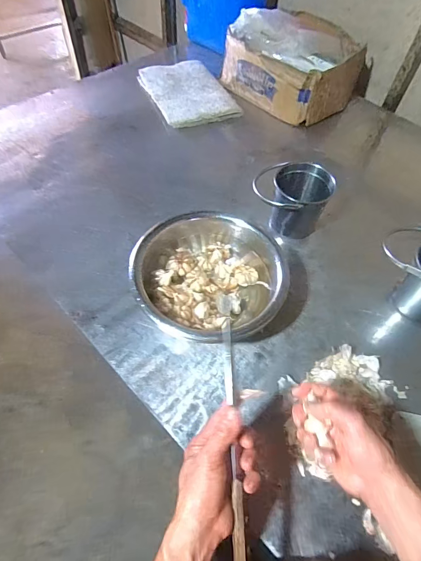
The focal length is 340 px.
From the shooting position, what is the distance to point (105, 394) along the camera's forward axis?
51.51 inches

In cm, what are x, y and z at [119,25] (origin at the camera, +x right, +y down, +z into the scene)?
(-52.4, -146.1, 195.4)

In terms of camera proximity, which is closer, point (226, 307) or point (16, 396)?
point (226, 307)

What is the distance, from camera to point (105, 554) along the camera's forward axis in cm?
110.4

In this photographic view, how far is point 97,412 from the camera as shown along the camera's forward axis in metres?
1.283

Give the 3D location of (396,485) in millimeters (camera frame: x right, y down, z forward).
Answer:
(203, 223, 370)

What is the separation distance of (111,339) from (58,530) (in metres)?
0.881

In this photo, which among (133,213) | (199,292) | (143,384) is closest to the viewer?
(143,384)

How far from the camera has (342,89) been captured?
1057 millimetres

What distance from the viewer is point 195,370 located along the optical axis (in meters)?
0.635

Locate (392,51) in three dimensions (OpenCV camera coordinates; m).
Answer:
(0.598, -0.750, 1.117)

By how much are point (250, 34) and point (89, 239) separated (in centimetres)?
78.7

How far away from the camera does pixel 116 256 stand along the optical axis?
2.511ft

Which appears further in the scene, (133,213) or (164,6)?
(164,6)

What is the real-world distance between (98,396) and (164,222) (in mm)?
893

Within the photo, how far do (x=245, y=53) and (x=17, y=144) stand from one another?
71.3 centimetres

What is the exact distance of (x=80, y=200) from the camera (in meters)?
0.862

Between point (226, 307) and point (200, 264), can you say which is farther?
point (200, 264)

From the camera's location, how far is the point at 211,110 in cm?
106.1

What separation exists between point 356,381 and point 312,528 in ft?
0.791

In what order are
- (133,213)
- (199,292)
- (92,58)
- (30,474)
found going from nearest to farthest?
1. (199,292)
2. (133,213)
3. (30,474)
4. (92,58)

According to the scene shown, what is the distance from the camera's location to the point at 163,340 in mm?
663

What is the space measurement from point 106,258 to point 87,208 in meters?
0.170
